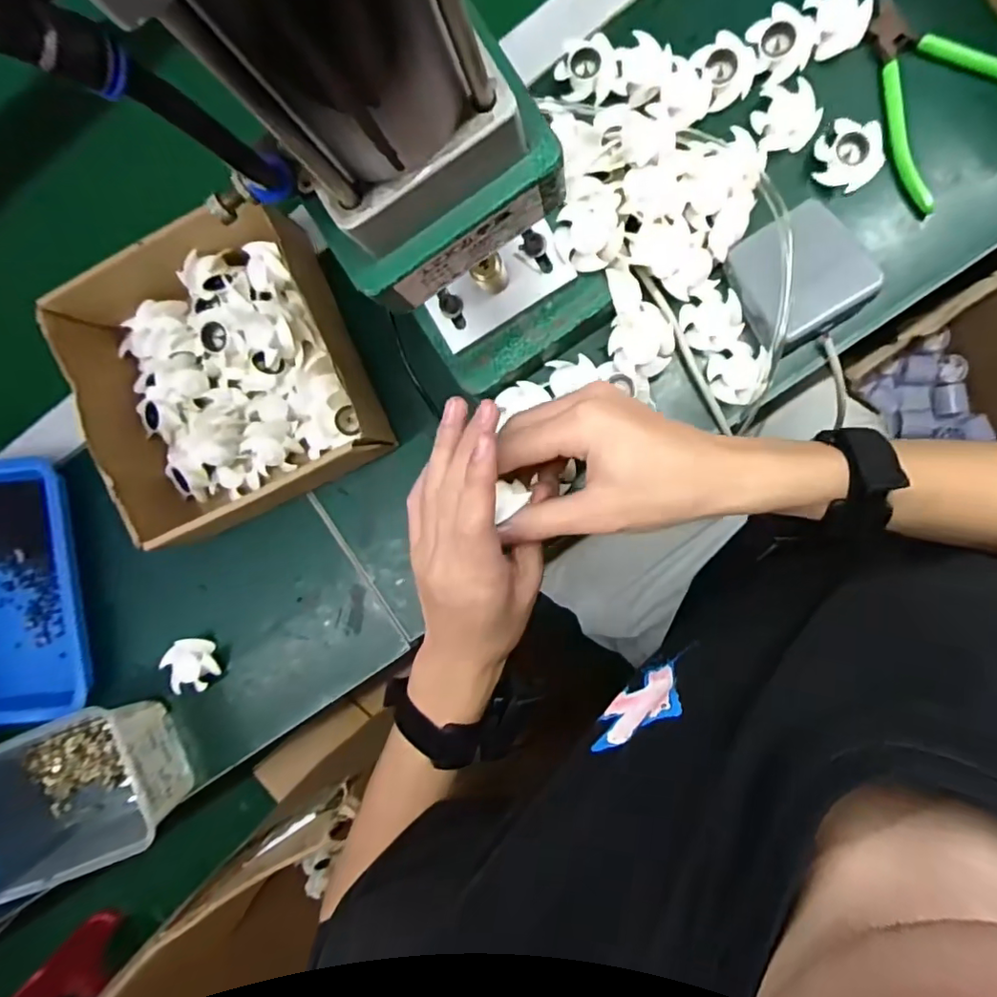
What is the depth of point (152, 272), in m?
0.392
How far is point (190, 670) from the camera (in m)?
0.469
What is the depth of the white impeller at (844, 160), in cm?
40.0
